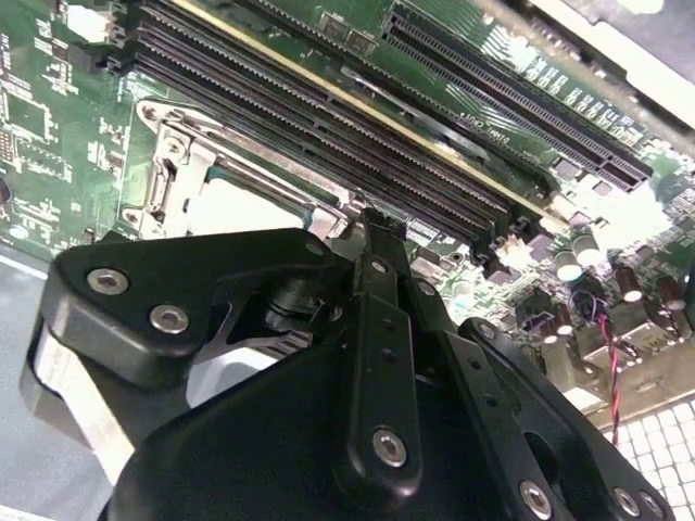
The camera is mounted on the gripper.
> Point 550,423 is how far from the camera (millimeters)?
94 millimeters.
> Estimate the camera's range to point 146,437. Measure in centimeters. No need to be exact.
6 centimeters.
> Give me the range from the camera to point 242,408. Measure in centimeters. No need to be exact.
6 centimeters.
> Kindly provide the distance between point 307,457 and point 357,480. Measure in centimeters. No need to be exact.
1 centimeter.
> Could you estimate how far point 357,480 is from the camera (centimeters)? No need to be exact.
6 centimeters.
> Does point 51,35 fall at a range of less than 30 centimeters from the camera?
Yes.
